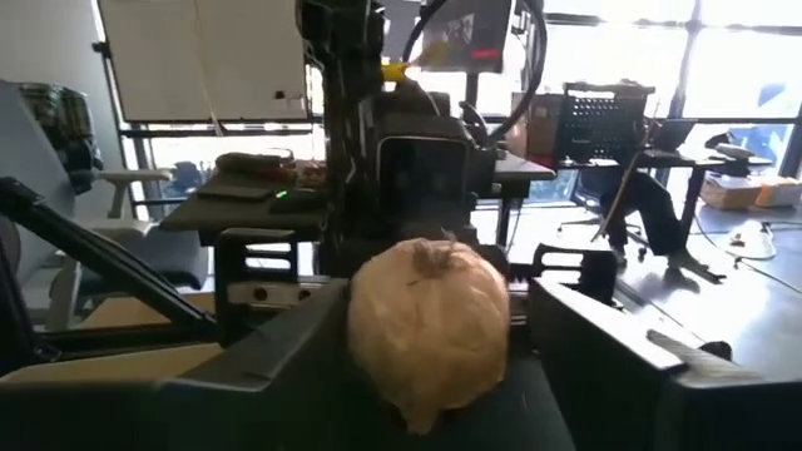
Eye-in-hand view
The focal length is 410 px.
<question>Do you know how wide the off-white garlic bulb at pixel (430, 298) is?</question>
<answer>Measured across, the off-white garlic bulb at pixel (430, 298) comes to 42 mm.</answer>
